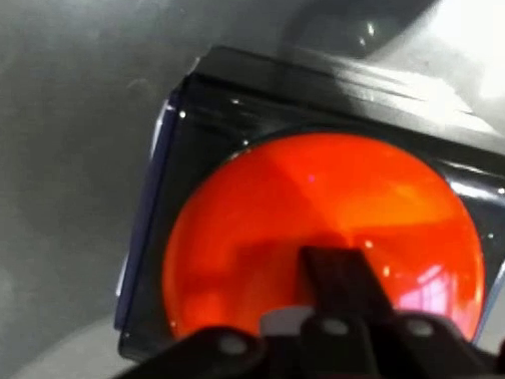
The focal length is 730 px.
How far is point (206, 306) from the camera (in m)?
0.180
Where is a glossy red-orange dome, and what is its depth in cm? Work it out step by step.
Position in the image: (316, 192)
Edges: (169, 236), (477, 233)
Apparent size = √((477 − 169)² + (236 − 233)²) = 308 px
True size ≈ 7.7 cm
Distance from the camera = focal length × true size ÷ apparent size = 730 × 7.7 ÷ 308 = 18.2 cm
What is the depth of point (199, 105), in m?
0.198
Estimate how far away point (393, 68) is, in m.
0.268
